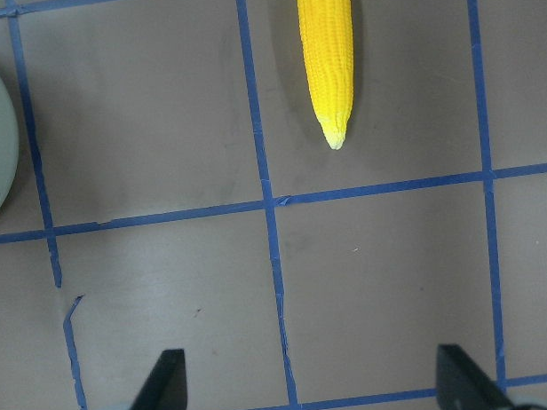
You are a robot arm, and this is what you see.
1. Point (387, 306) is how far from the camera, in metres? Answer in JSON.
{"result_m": 0.460}
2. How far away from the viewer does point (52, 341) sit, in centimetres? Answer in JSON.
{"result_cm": 47.5}
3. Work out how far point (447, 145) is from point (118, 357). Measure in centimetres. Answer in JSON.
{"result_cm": 43.8}
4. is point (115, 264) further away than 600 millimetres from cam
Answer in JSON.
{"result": false}
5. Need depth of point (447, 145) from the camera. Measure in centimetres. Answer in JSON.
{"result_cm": 43.8}
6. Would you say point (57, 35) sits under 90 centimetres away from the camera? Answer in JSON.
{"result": true}
